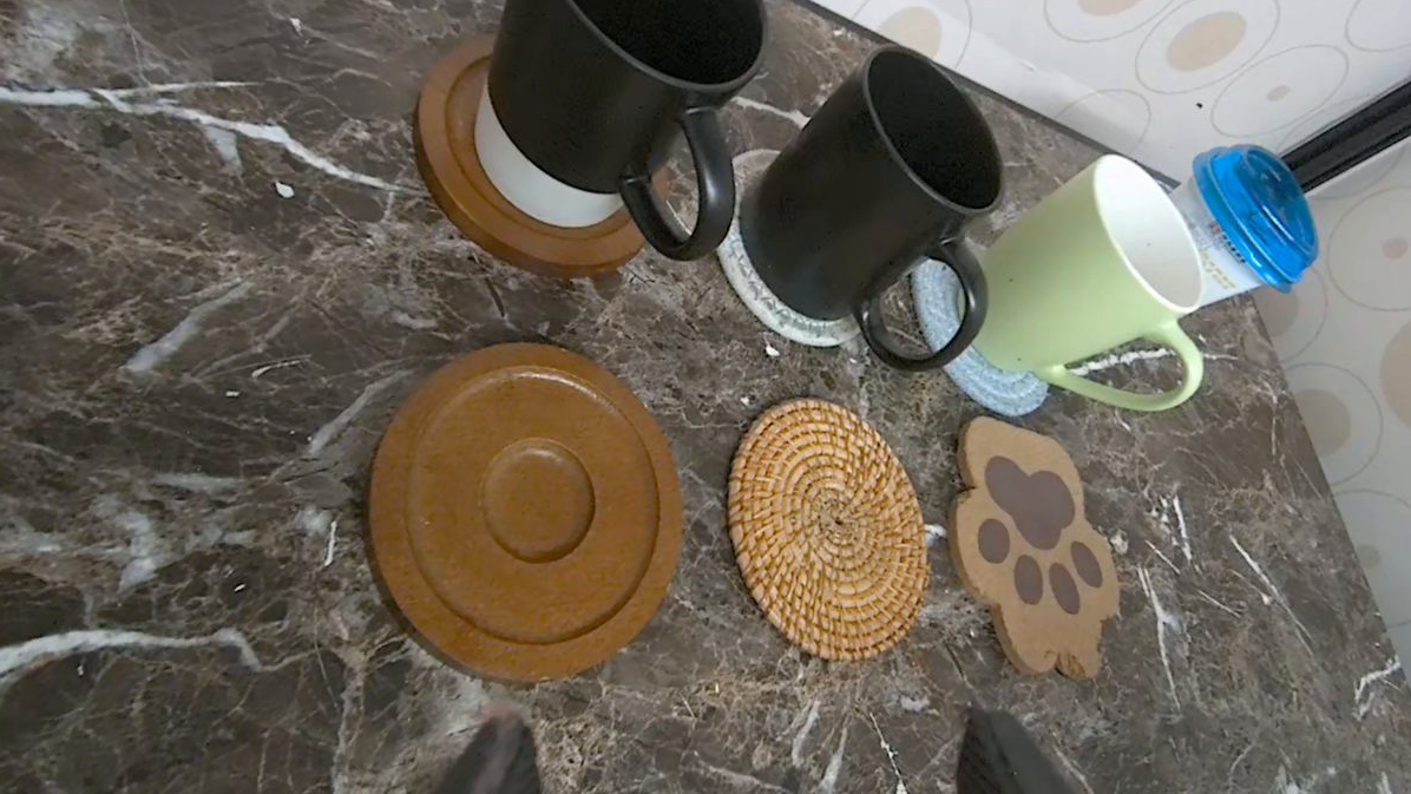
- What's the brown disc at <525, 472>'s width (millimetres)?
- 106 mm
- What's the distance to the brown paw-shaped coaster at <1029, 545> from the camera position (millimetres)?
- 405 mm
